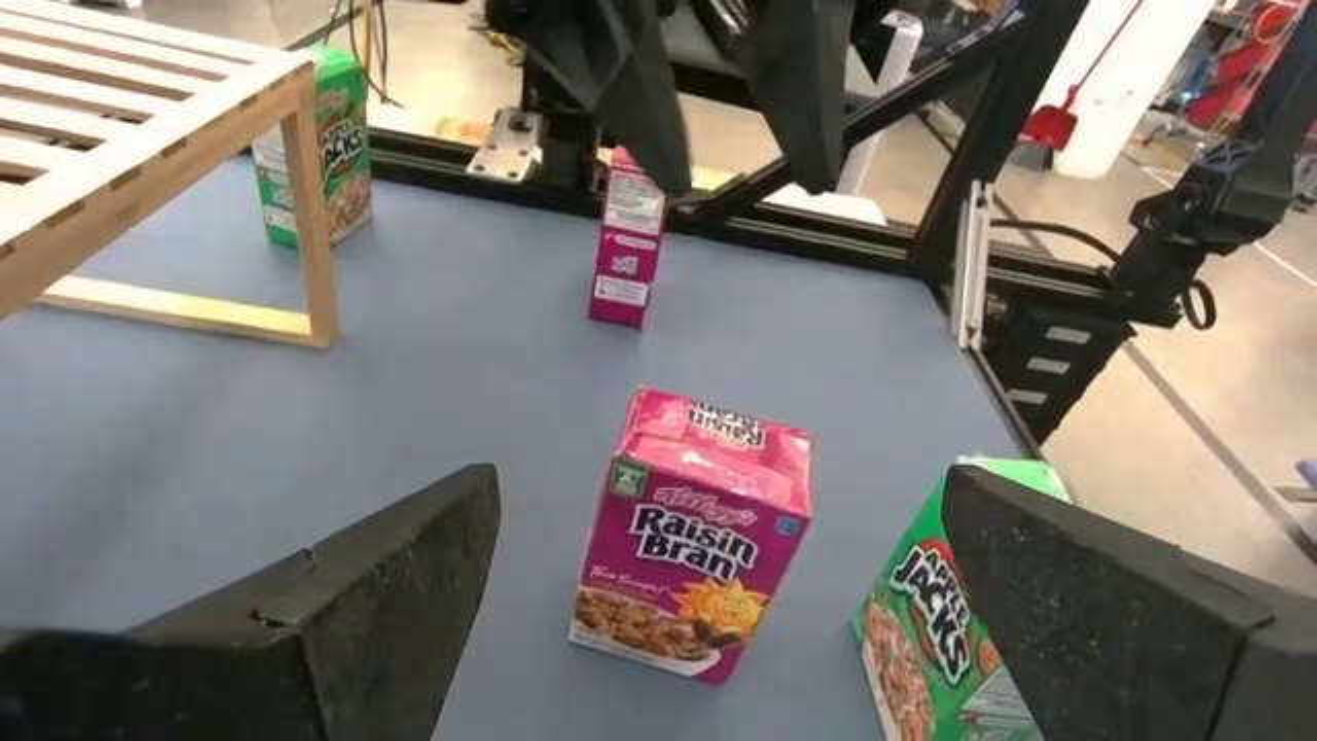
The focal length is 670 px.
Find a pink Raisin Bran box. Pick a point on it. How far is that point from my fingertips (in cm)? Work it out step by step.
Where the fingertips would meet: at (726, 494), depth ≈ 11.0 cm
Pink Raisin Bran box: at (702, 517), depth ≈ 23.0 cm
Forward = object depth − fingertip depth = 23.0 − 11.0 = 12.0 cm
Right of the fingertips ≈ 0.3 cm
Down from the fingertips ≈ 2.9 cm
Total distance = √(forward² + right² + down²) = √(12.0² + 0.3² + 2.9²) = 12.3 cm
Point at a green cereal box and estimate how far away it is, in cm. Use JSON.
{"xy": [939, 678], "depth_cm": 25.7}
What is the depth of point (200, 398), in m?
0.36
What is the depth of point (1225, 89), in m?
4.59
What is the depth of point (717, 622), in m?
0.26
